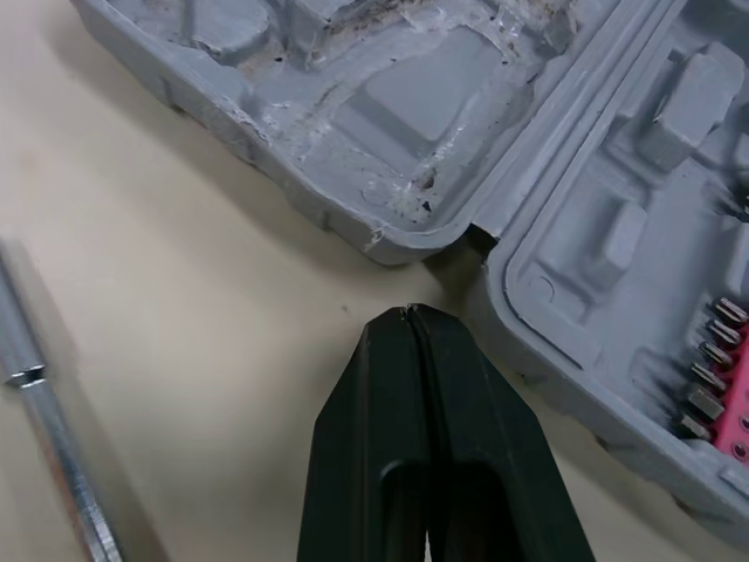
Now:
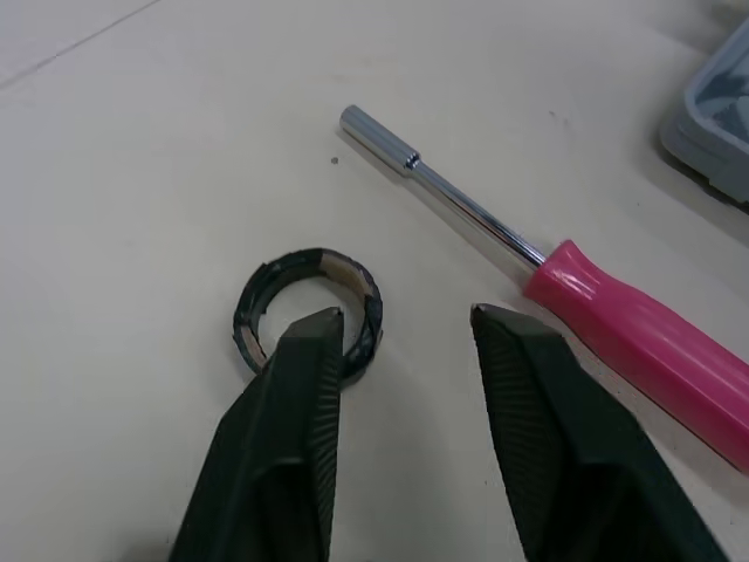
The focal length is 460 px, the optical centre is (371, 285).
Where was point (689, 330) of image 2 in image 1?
out of view
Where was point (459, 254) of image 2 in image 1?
[38, 510]
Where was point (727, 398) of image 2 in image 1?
out of view
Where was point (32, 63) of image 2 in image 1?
out of view
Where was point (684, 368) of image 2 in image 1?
out of view
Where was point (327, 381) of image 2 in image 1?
on the gripper
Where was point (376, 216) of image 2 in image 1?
out of view
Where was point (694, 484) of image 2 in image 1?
out of view
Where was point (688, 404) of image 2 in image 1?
out of view
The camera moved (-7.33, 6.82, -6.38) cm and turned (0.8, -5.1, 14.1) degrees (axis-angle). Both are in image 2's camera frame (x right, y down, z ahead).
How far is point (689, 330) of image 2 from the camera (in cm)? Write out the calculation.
Match in image 1: out of view, so can't triangulate
Estimated depth: about 12.6 cm
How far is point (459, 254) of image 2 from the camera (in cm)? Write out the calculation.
Match in image 1: (38, 510)
Lens distortion: small
Without the rotation = (38, 510) rotated by (-0.8, 5.1, -14.1) degrees = (155, 572)
Disparity in y = 572 - 254 = 318 px
Pixels from centre = 572 - 285 = 287 px
Depth = (focal length * move down - pixels from centre * move ahead) / disparity = (460 * 6.82 - 287 * (-6.38)) / 318 = (3137.2 - (-1831.06)) / 318 = 4968.26 / 318 = 15.6 cm
